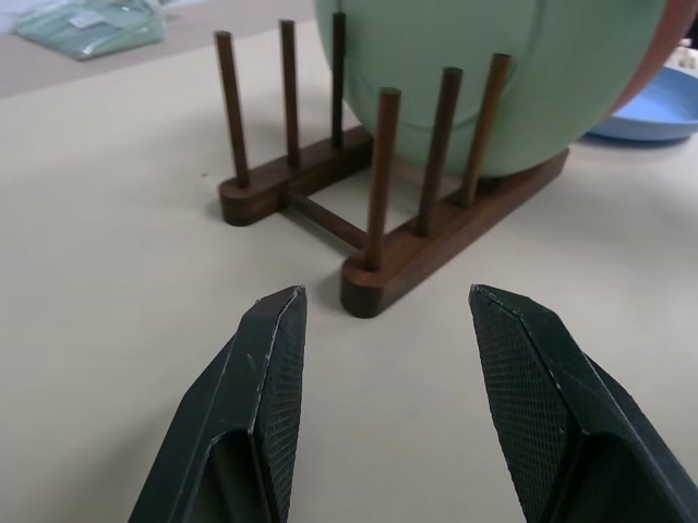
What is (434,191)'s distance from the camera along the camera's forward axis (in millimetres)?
197

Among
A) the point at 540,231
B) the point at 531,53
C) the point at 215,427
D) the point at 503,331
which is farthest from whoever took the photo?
the point at 540,231

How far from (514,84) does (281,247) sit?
0.134 meters

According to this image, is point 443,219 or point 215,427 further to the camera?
point 443,219

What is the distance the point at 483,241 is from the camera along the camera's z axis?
236 mm

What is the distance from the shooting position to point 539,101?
0.629 feet

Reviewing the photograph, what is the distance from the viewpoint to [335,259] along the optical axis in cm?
21.9

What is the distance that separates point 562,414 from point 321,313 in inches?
5.30

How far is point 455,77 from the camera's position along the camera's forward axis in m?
0.165

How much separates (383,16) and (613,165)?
208 millimetres

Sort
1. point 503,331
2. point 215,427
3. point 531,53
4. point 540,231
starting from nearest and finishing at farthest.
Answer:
point 215,427
point 503,331
point 531,53
point 540,231

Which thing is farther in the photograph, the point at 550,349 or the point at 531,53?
the point at 531,53

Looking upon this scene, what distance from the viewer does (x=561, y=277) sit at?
216 mm

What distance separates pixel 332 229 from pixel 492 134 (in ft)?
0.303

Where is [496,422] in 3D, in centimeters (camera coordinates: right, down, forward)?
(3.1, 3.3, 9.0)

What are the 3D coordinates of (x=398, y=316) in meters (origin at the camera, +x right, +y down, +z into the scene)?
(0.022, 0.024, 0.191)

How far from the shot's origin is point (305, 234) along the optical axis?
23.5 cm

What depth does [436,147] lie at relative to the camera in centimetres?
18.3

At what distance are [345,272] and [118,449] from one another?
0.342 ft

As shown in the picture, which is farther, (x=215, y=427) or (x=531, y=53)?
(x=531, y=53)

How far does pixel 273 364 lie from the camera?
0.071 metres

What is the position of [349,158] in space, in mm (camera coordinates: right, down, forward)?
(0, -68, 281)

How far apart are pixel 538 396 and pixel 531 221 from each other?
20.4cm
